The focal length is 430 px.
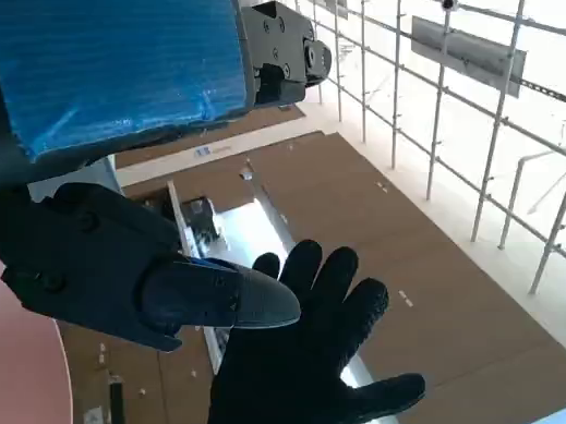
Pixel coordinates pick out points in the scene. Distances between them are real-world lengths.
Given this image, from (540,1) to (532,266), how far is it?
1502mm

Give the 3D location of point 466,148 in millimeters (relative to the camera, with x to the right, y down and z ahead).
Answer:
(1332, -462, 3186)

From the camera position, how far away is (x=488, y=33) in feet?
9.08

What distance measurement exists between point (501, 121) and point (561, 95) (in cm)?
41.3

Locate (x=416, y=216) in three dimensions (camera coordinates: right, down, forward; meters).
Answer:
(0.880, 0.029, 2.894)

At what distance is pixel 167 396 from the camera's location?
202.9cm

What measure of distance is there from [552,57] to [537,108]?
29.7cm

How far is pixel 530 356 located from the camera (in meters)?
2.11

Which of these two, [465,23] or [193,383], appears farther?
[465,23]

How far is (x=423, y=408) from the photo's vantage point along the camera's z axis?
6.416 feet

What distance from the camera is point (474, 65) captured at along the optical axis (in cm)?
290.2

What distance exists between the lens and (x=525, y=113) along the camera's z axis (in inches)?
106.37

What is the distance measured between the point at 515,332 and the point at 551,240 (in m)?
0.73

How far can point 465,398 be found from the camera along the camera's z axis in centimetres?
197.5

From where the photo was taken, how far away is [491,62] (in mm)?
2781

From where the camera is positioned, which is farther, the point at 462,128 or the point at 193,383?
the point at 462,128

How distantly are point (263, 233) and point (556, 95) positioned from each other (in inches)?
76.99

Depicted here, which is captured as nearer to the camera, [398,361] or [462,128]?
[398,361]

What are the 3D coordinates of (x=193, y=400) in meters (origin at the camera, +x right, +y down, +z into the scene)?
(-0.429, 0.903, 2.022)

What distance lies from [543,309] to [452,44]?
71.87 inches

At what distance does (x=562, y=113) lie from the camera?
249.1 cm
